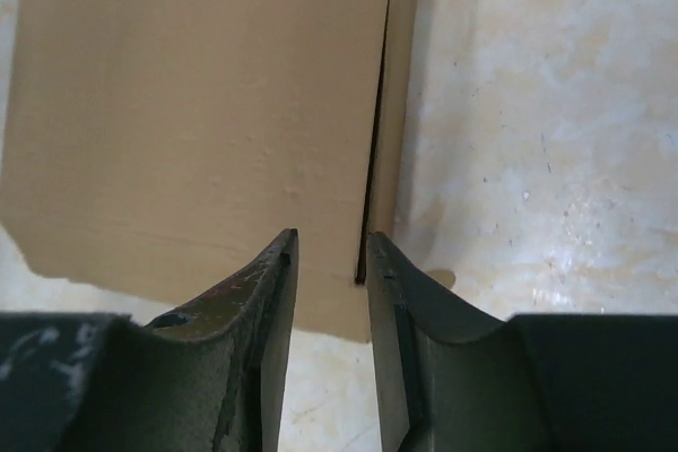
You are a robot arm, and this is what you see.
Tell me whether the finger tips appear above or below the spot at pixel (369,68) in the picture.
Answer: below
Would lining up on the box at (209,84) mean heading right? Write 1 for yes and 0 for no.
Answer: 0
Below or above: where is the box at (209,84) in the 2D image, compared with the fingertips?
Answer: above
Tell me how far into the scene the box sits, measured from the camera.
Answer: 9.9 inches
